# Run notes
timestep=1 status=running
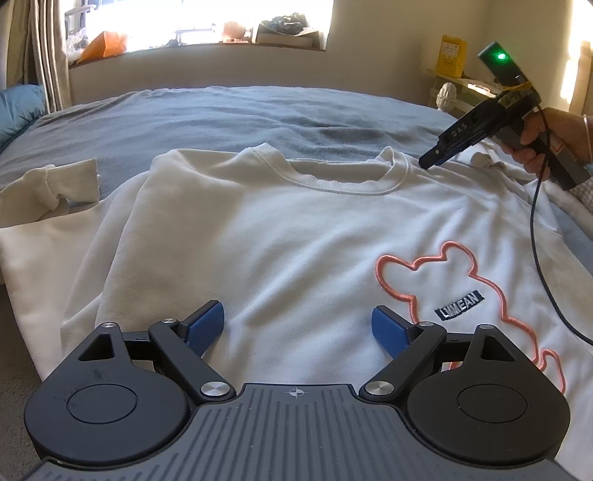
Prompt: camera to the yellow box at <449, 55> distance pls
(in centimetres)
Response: 120.8cm

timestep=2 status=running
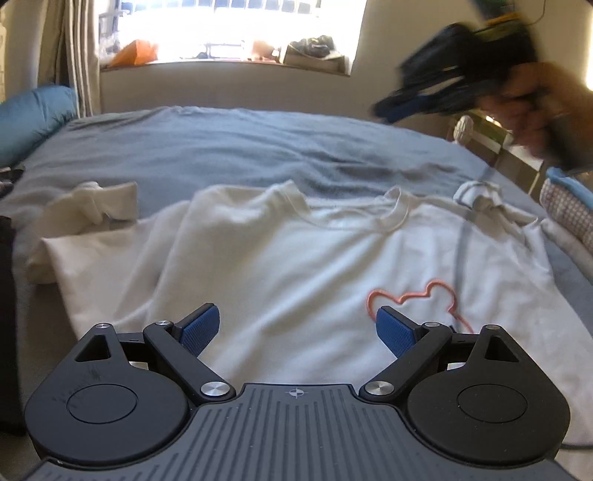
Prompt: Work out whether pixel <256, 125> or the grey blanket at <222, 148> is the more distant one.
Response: Pixel <256, 125>

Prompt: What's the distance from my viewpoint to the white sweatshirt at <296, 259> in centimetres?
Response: 25.4cm

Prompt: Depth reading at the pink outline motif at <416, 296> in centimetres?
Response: 24.0cm

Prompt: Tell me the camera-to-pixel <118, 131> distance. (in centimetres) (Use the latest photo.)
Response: 52.2cm

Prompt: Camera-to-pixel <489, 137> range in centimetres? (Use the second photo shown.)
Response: 123.3cm

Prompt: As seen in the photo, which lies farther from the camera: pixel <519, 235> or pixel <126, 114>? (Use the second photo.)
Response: Pixel <126, 114>

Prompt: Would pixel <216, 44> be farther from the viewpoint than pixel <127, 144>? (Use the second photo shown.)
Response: Yes

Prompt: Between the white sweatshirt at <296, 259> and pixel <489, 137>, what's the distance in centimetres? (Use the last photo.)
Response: 160.4cm

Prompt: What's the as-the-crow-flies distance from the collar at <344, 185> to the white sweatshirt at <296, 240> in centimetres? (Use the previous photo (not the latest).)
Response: 10.9cm

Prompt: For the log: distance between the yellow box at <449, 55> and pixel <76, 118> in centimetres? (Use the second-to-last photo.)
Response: 184.4cm

